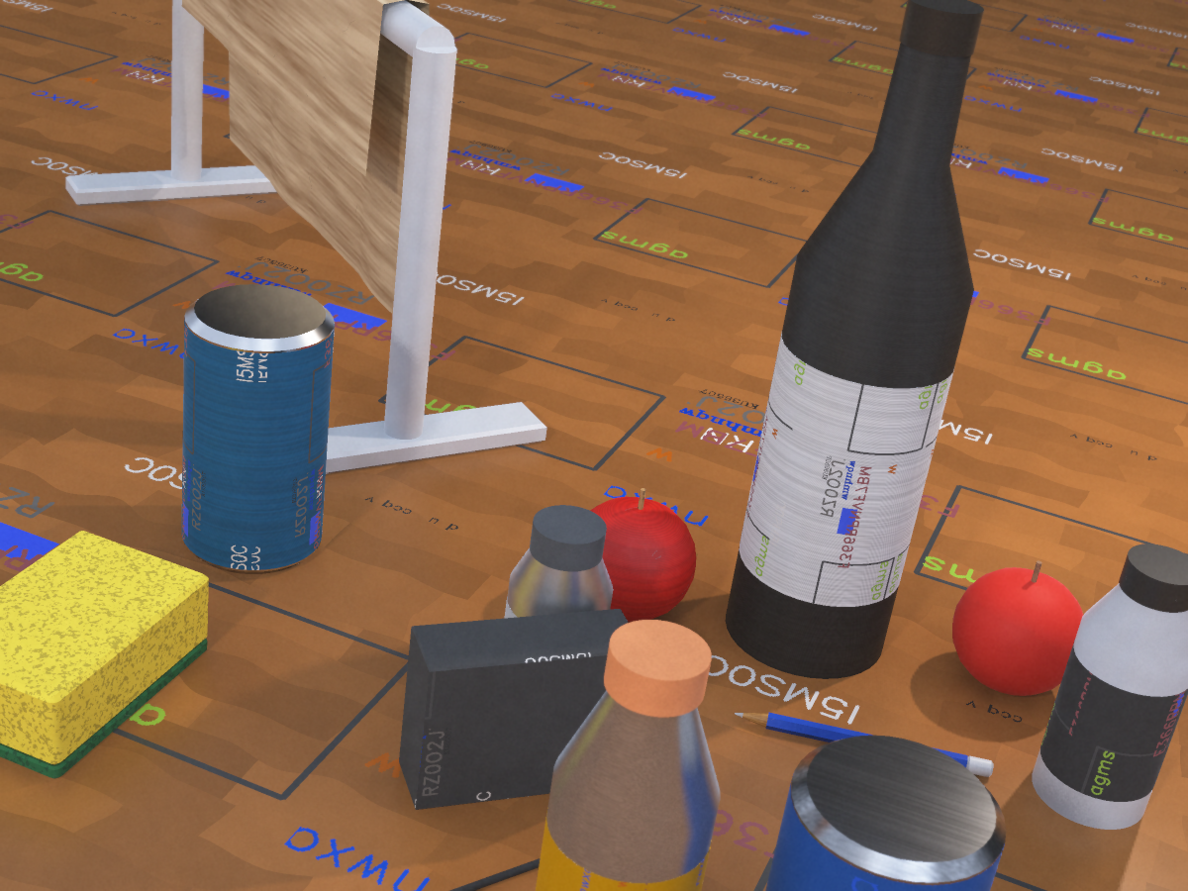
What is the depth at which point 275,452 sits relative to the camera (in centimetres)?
75.5

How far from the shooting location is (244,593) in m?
0.773

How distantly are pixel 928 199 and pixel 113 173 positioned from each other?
689mm

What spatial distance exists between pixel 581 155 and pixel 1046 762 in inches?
31.01

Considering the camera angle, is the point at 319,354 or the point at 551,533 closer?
the point at 551,533

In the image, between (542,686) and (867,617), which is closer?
(542,686)

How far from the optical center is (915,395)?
27.81 inches

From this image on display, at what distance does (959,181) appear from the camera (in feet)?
4.737

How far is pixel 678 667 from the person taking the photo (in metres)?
0.482

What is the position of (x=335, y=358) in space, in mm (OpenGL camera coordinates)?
(-153, 51, -995)

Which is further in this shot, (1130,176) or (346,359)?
(1130,176)

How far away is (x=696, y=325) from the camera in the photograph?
1106 mm

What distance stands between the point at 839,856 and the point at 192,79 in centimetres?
82.9

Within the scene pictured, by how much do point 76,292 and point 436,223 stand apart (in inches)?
11.95

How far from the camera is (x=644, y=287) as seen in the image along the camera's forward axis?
45.28 inches

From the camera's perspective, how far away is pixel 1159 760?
0.694 meters

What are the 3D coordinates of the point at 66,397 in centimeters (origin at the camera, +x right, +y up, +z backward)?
(-28.6, 2.6, -91.3)
